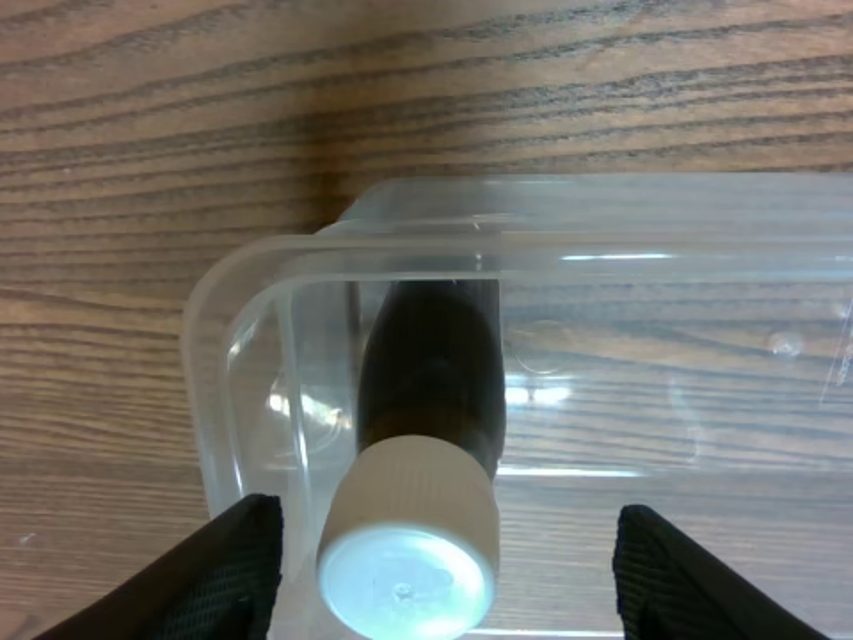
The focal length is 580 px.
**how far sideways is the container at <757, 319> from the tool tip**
right by 0.107 meters

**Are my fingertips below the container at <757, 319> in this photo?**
yes

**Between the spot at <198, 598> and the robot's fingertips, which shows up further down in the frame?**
the spot at <198, 598>

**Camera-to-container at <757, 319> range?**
0.196 meters

